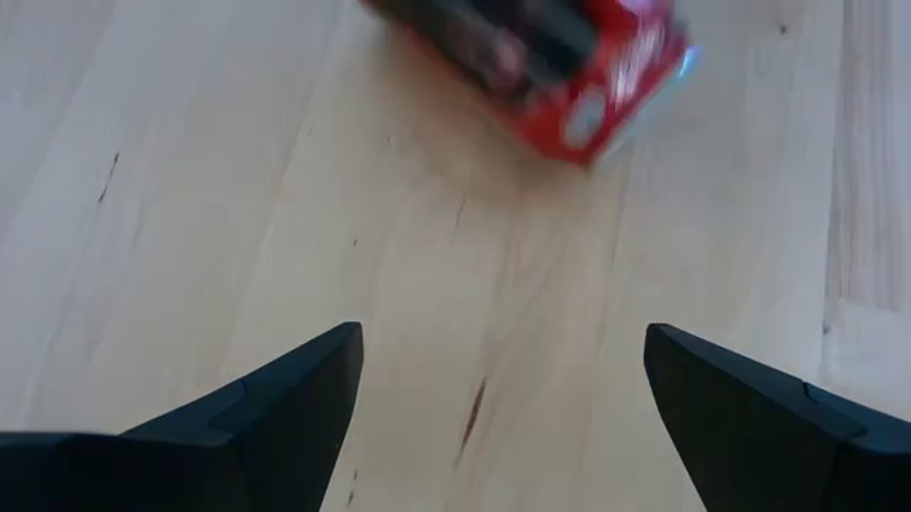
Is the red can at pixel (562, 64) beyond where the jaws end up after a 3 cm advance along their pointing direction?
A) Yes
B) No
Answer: A
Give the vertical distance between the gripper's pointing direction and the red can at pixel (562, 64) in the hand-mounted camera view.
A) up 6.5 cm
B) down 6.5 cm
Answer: A
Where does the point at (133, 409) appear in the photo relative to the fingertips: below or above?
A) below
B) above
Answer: A
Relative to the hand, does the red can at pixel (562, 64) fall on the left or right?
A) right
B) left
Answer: A
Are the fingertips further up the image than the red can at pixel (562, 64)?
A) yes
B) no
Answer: B
